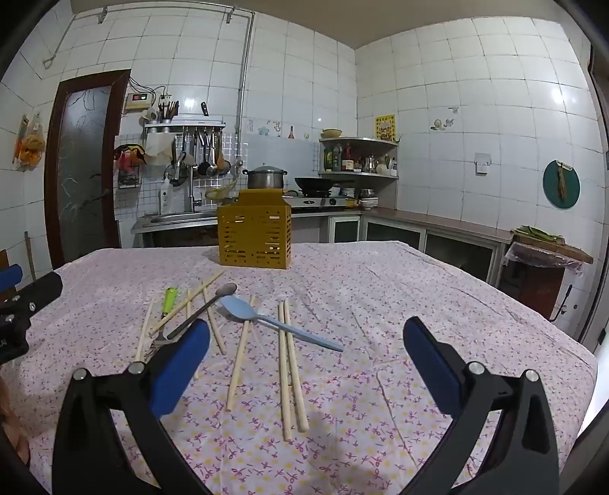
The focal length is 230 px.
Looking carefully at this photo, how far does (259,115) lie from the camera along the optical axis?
1.665 metres

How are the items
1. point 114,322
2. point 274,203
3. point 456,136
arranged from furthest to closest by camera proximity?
point 456,136 → point 274,203 → point 114,322

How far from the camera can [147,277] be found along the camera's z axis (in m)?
0.403

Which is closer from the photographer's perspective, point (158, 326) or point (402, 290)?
point (158, 326)

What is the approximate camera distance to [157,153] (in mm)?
1176

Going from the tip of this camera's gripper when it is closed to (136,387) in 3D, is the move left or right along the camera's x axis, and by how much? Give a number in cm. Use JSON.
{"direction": "left", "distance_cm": 5.4}

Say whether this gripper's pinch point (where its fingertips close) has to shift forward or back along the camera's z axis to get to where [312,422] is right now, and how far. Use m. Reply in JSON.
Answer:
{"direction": "forward", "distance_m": 0.020}

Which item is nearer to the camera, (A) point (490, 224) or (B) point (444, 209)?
(A) point (490, 224)

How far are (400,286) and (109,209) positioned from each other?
175.1 cm

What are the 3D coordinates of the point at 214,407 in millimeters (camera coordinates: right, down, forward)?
(-76, 133, 154)

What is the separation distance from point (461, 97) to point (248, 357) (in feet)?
7.265

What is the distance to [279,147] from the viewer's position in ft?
6.069

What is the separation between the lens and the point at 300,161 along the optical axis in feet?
6.588

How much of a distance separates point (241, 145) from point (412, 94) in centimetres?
163.5

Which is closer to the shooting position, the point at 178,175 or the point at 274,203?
the point at 274,203

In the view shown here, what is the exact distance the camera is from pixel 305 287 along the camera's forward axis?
0.400m

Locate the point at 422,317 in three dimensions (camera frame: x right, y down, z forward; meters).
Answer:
(0.171, 0.098, 0.300)

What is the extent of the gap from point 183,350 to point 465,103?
2208 mm

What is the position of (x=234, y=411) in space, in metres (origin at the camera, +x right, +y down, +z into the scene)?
(-0.058, 0.134, 0.154)

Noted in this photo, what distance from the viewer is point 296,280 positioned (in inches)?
16.96

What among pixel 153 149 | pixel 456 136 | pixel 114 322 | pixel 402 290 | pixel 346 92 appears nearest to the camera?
pixel 114 322

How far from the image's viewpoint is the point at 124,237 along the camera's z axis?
1286 mm

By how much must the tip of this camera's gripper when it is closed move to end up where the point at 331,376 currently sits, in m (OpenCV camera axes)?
(0.024, 0.086, 0.073)

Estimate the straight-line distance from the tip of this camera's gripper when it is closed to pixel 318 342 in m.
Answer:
0.143

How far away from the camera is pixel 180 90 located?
124.1 centimetres

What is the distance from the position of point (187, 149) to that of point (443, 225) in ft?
5.715

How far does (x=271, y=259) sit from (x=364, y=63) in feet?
8.935
